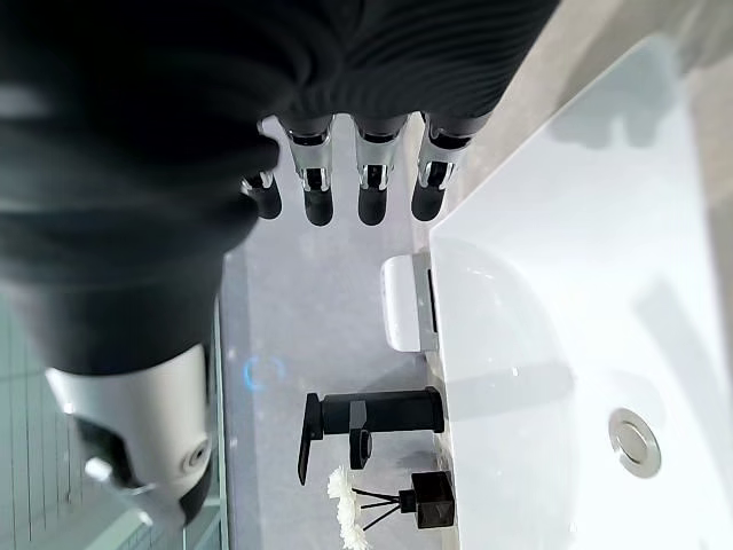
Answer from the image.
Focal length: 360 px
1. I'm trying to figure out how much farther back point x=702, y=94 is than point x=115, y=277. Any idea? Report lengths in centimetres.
5.1
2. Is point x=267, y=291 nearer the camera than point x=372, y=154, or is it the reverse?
point x=372, y=154
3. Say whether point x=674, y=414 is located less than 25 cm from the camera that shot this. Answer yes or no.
Yes
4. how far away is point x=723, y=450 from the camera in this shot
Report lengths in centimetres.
12.9
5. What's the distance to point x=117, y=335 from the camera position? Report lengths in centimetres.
6.5
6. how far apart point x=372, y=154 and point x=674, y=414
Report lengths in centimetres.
16.7
